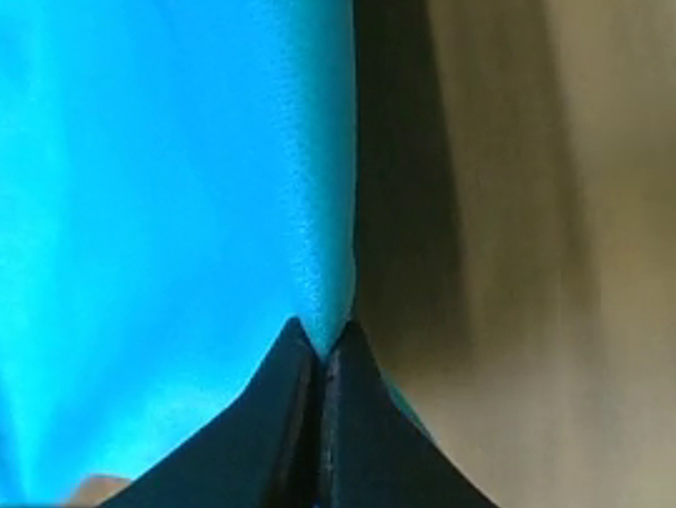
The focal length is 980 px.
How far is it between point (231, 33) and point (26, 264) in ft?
0.366

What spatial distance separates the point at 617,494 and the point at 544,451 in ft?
0.052

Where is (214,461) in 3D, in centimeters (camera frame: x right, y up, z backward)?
(-1.1, -1.9, -9.2)

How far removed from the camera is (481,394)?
20.0 centimetres

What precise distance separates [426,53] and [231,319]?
70mm

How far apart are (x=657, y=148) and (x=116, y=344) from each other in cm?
14.2

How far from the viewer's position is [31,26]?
242 mm

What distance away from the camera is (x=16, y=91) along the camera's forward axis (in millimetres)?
251

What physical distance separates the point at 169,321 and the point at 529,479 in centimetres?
8.9

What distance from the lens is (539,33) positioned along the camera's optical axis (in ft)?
0.568

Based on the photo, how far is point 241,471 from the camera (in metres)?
0.090

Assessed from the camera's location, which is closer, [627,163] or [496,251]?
[627,163]

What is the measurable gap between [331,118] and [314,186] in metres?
0.013

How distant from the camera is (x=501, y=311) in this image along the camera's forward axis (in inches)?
7.58

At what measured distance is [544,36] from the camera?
173 millimetres

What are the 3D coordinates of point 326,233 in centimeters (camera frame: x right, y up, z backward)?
(-0.2, 0.3, -15.6)

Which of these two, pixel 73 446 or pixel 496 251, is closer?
pixel 496 251

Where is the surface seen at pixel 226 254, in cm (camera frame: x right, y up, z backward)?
(-2.4, 0.0, -21.1)

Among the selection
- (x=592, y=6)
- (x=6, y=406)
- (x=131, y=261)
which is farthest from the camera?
(x=6, y=406)

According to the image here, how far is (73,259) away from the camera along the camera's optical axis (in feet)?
0.826

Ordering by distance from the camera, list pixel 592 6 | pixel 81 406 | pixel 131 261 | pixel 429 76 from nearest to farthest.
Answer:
pixel 592 6 → pixel 429 76 → pixel 131 261 → pixel 81 406

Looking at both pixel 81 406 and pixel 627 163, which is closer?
pixel 627 163

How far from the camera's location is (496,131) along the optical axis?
0.601ft
